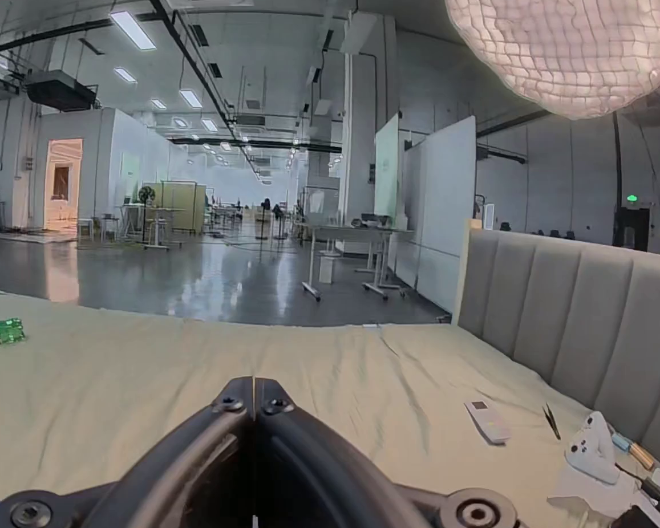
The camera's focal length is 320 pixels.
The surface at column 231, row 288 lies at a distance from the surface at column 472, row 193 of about 2.53 m.
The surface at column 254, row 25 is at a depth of 5.46 m.
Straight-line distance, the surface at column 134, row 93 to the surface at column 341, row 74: 5.08 m.
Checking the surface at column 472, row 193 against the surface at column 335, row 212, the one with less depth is the surface at column 472, row 193.
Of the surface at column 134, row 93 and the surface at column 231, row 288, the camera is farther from the surface at column 134, row 93.
